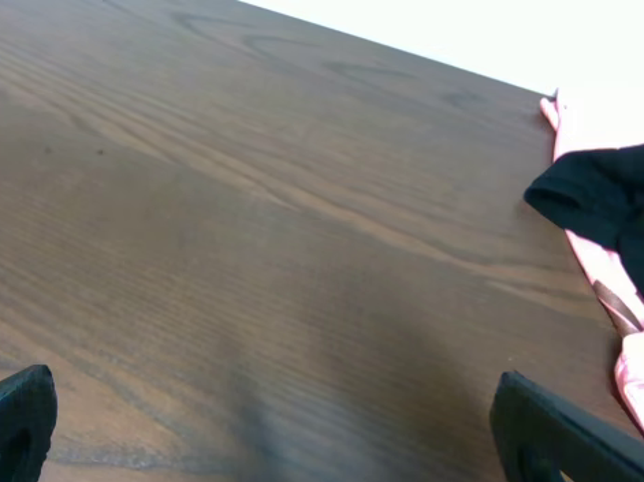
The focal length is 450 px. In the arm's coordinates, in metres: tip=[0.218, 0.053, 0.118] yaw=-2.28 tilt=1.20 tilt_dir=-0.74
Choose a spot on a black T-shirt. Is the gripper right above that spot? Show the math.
Black T-shirt: at (628, 195)
Where the gripper would land: below the image
Gap right in the image ≈ 0.284 m
Gap up in the image ≈ 0.227 m
Image right, in the arm's axes = (cos(yaw), sin(yaw)) = (cos(-2.28), sin(-2.28)) = (-0.651, -0.759)
Image up, in the arm's axes = (-sin(yaw), cos(yaw)) = (0.759, -0.651)
Move = gap right * image right + gap up * image up = 0.284 * (-0.651, -0.759) + 0.227 * (0.759, -0.651) = (-0.013, -0.363) m
Goal = tip + move = (0.218, 0.053) + (-0.013, -0.363) = (0.205, -0.310) m
Distance to move = sqrt((-0.013)^2 + (-0.363)^2) = 0.363 m
Lined up (within 0.02 m)? 0.363 >= 0.02, so no
